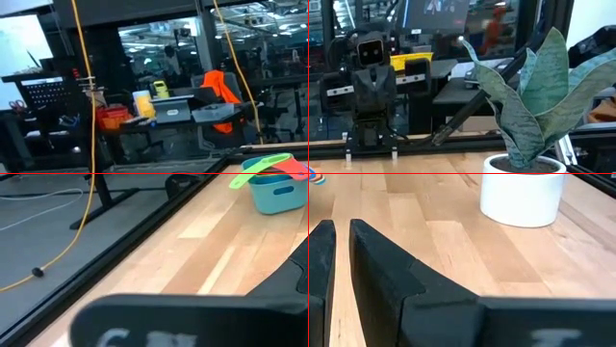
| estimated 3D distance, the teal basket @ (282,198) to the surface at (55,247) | 8.0 feet |
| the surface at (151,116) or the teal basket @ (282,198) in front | the teal basket @ (282,198) |
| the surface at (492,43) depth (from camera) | 10.0 feet |
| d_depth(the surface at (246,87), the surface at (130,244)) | 7.9 feet |
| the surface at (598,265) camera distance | 1.1 feet |
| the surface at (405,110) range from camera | 3.4 feet |
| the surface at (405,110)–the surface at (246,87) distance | 6.9 feet |
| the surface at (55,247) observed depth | 7.0 feet |
